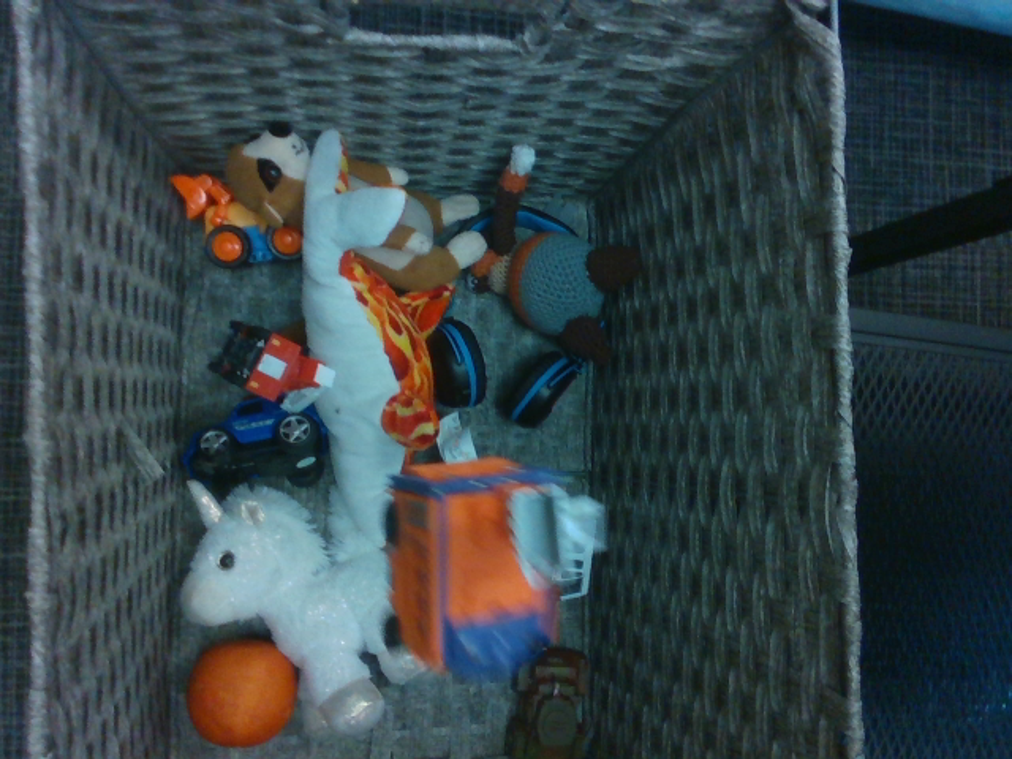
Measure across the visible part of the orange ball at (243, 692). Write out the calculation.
Real span: about 7.6 cm
Edge pixels: (187, 692), (296, 692)
Span in the image = 296 - 187 = 109 px
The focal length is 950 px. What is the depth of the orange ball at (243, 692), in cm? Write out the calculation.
Distance from the camera = focal length * real span / span in the image = 950 * 7.6 / 109 = 66.2 cm
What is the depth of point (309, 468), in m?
0.72
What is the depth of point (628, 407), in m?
0.72
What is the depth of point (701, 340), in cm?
60.6
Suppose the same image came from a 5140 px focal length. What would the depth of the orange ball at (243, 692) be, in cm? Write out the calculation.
Distance from the camera = focal length * real span / span in the image = 5140 * 7.6 / 109 = 358.4 cm
